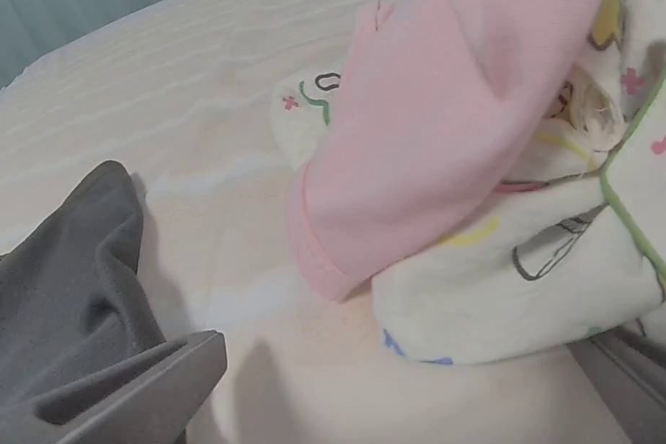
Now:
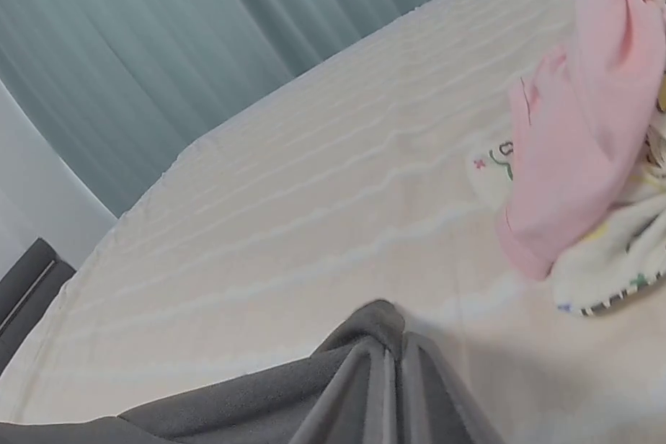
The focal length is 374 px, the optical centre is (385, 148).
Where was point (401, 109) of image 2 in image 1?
[244, 36]
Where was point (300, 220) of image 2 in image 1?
[86, 153]
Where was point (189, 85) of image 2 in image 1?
out of view
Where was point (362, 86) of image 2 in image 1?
[219, 10]
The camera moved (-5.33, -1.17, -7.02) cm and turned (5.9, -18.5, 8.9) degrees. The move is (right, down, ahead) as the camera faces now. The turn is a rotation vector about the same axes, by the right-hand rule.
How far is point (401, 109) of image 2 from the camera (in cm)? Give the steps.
In image 1: (244, 36)
Lens distortion: too large to triangulate
Estimated depth ≈ 46.1 cm
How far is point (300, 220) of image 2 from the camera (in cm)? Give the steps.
In image 1: (86, 153)
Lens distortion: too large to triangulate
Estimated depth ≈ 37.1 cm
